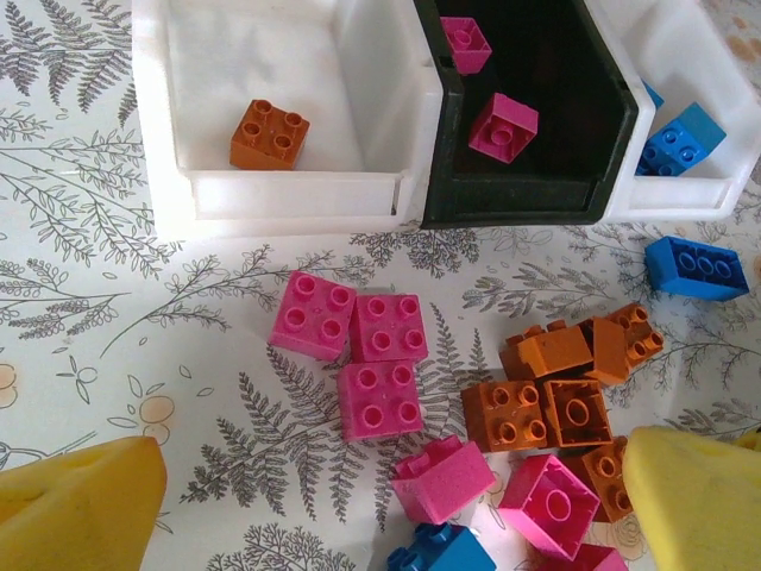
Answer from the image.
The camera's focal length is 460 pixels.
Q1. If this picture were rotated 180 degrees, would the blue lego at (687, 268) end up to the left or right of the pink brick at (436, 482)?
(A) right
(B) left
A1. B

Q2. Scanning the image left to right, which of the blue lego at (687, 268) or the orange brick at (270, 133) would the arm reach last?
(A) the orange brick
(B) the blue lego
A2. B

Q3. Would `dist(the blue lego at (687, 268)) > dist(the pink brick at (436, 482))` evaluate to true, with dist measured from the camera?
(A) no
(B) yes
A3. B

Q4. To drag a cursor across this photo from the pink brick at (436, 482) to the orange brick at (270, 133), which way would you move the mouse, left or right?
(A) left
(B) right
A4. A

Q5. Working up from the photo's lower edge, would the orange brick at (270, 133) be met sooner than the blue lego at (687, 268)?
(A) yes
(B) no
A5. B

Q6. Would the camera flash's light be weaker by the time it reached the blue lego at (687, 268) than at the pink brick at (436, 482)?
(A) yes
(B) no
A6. A

